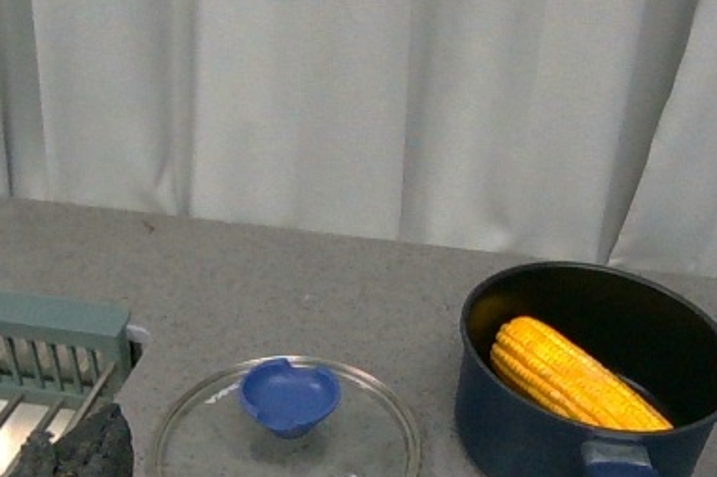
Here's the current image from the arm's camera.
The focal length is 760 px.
Query: Is the pot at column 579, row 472 on the left or right of the gripper as seen in the photo?
Result: right
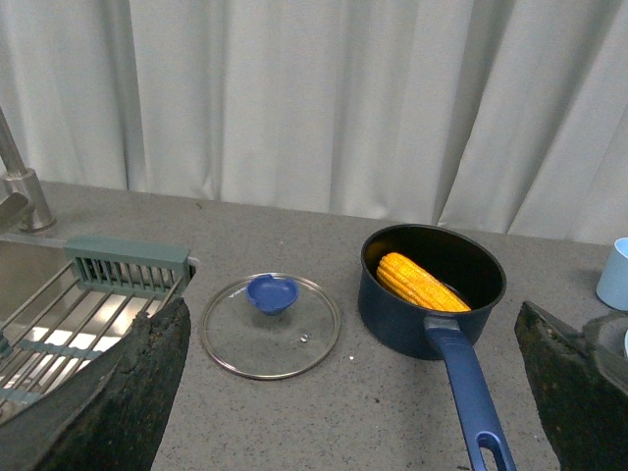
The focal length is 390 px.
Query: Is the lid at column 276, row 342 on the left or right of the gripper as seen in the photo?
Result: left
